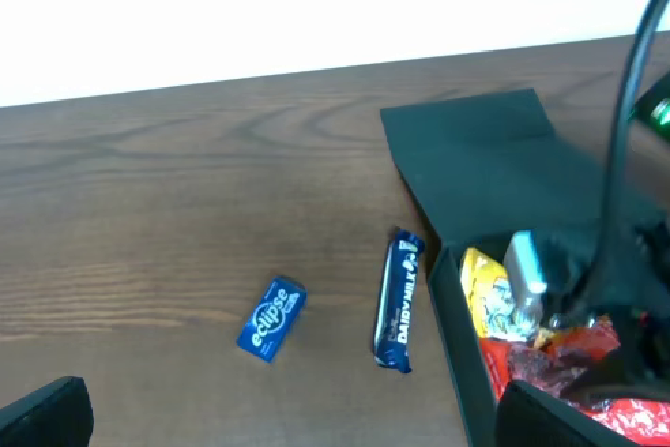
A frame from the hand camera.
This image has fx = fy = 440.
Which way would a fan aimed from the lid at the blue Oreo packet at (266, 329) push the air, right or left as seen by the camera?
Options: right | left
=> left
If I tell someone standing where the camera is to look right of the lid to find the blue Oreo packet at (266, 329), is that correct advice?
Options: yes | no
=> no
